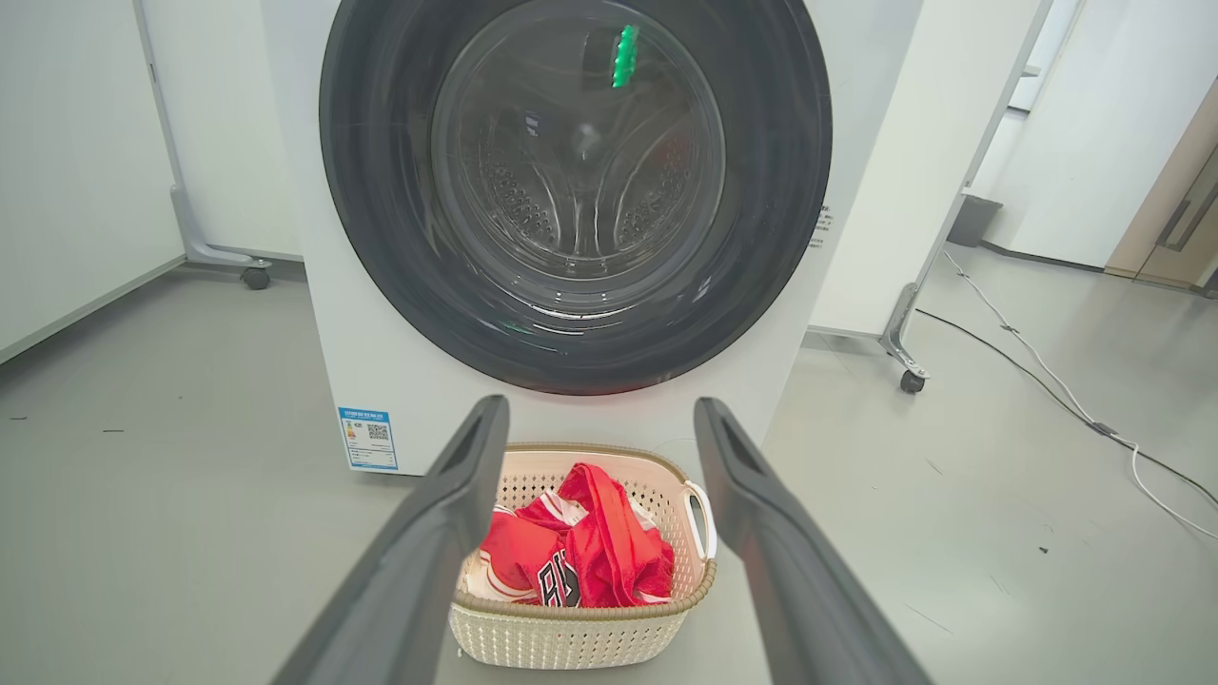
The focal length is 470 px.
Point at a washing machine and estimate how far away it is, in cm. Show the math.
Location: (577, 163)
Edges: (301, 237), (836, 237)
Size in the image = 836 - 301 = 535 px
Actual size ~ 60.4 cm
Distance = focal length * actual size / size in the image = 470 * 60.4 / 535 = 53.1 cm
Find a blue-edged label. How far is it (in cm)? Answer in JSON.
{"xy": [365, 424], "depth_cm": 63.7}
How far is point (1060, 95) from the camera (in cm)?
242.6
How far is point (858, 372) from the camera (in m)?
1.26
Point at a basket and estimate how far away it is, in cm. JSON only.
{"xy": [521, 636], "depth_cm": 41.9}
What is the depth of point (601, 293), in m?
0.56
